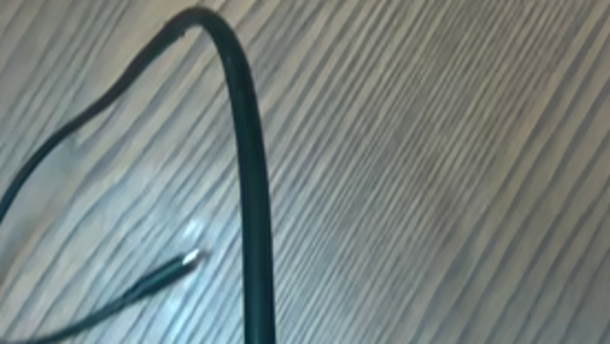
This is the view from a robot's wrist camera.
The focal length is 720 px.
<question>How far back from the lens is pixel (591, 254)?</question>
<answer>0.289 m</answer>
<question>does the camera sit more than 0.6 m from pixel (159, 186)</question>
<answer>no</answer>
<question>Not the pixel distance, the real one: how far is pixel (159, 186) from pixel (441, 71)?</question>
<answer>0.127 m</answer>
